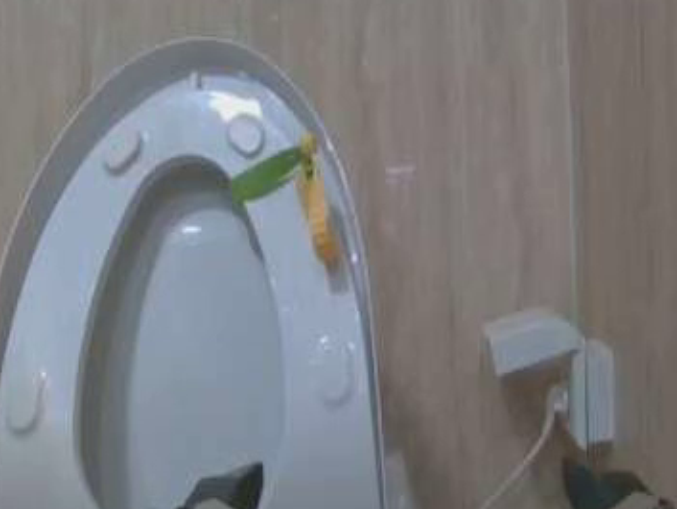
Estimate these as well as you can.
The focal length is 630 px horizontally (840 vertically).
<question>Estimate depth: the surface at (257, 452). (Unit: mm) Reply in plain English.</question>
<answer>Approximately 648 millimeters.</answer>
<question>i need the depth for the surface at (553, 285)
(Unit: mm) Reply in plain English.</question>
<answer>Approximately 928 millimeters.</answer>
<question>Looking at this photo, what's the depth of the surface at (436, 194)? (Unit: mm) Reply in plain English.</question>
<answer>938 millimeters from the camera.</answer>
